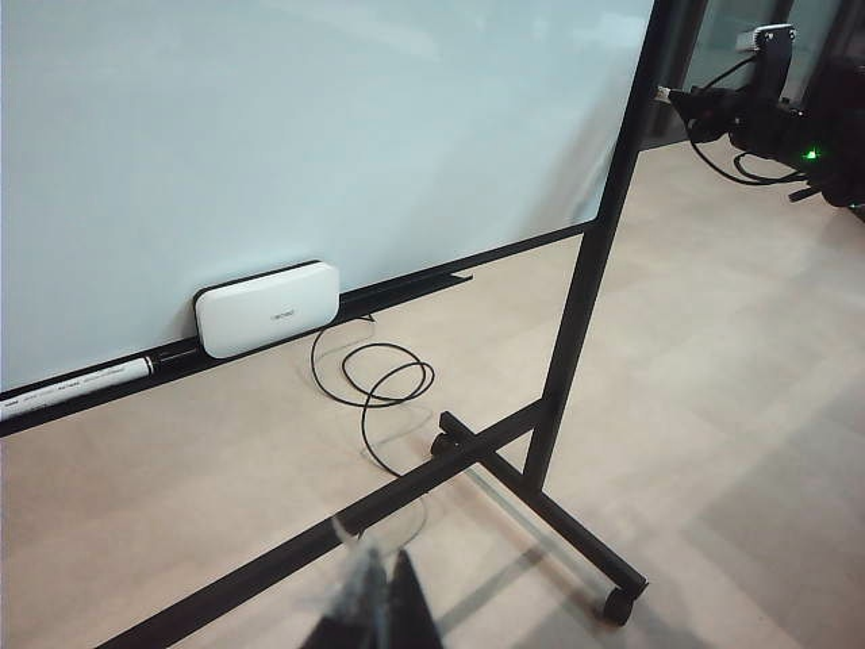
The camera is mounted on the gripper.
Along the gripper's pointing direction, the whiteboard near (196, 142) lies ahead of the fingertips by 39.7 centimeters.
Measured sideways from the fingers, the position of the whiteboard is 17.7 centimeters to the left.
